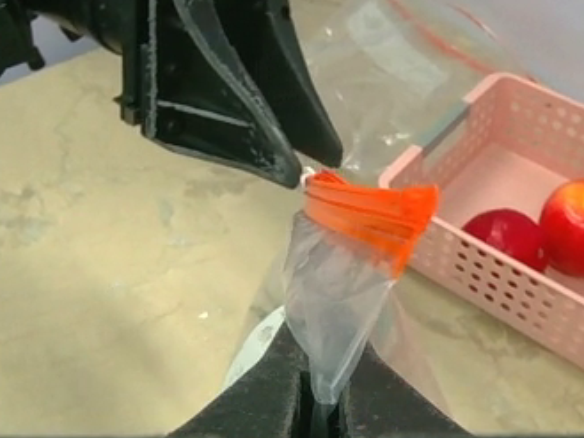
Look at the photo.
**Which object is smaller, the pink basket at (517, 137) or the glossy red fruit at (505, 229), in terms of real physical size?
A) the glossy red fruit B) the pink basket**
A

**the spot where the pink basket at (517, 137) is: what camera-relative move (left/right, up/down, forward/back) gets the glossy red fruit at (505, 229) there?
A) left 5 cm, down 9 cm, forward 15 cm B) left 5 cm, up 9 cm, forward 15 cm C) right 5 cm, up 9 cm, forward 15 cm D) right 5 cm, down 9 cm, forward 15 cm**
C

